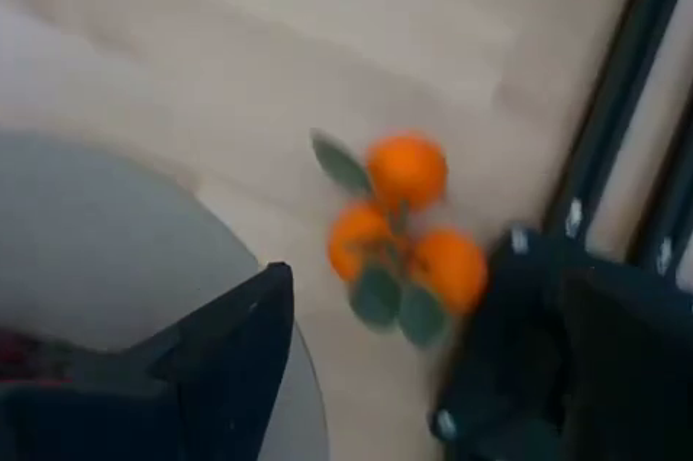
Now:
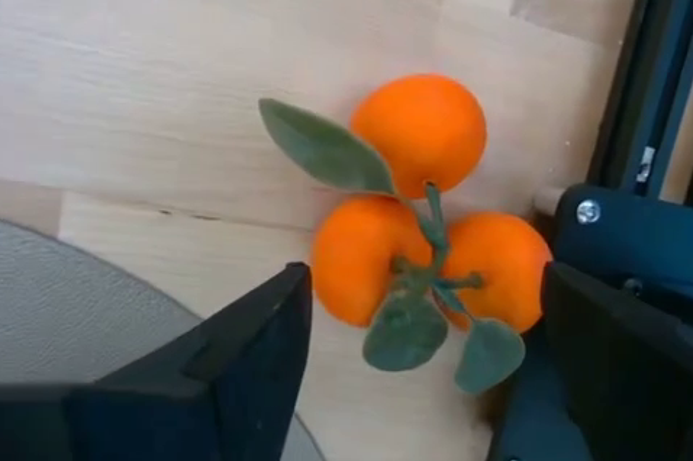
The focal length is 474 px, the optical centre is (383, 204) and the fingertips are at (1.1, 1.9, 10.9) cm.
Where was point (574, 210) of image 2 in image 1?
[510, 238]
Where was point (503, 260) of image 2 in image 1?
[443, 257]
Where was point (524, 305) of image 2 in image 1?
[454, 291]
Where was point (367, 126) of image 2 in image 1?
[375, 159]
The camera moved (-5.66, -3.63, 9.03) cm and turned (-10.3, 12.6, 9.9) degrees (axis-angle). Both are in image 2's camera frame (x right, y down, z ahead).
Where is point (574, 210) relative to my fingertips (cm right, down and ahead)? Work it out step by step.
Match in image 1: (510, 238)
Lens distortion: small
With the camera's turn undone = (510, 238) rotated by (10.3, -12.6, -9.9) degrees = (400, 140)
Parallax in x = 400 - 574 = -174 px
Pixels from centre = 400 - 383 = 17 px
Depth = (focal length * move right - pixels from centre * move ahead) / parallax = (474 * (-5.66) - 17 * 9.03) / (-174) = (-2682.84 - 153.51) / (-174) = -2836.35 / (-174) = 16.3 cm
Right of the camera = (x - centre x) * depth / focal length = (574 - 383) * 16.3 / 474 = 6.6 cm
Down from the camera = (y - centre y) * depth / focal length = (210 - 204) * 16.3 / 474 = 0.2 cm
Offset = (right, down, depth) - fingertips = (6.6, 0.2, 16.3) - (1.1, 1.9, 10.9) = (5.5, -1.7, 5.4) cm
Between the fingers? no
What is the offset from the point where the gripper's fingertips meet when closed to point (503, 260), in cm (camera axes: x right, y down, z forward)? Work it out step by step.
Match in image 1: (443, 257)
Lens distortion: small
With the camera's turn undone = (443, 257) rotated by (10.3, -12.6, -9.9) degrees = (339, 170)
Parallax in x = 339 - 503 = -164 px
Pixels from centre = 339 - 383 = -44 px
Depth = (focal length * move right - pixels from centre * move ahead) / parallax = (474 * (-5.66) - (-44) * 9.03) / (-164) = (-2682.84 - (-397.32)) / (-164) = -2285.52 / (-164) = 13.9 cm
Right of the camera = (x - centre x) * depth / focal length = (503 - 383) * 13.9 / 474 = 3.5 cm
Down from the camera = (y - centre y) * depth / focal length = (260 - 204) * 13.9 / 474 = 1.6 cm
Offset = (right, down, depth) - fingertips = (3.5, 1.6, 13.9) - (1.1, 1.9, 10.9) = (2.4, -0.3, 3.0) cm
Between the fingers? no
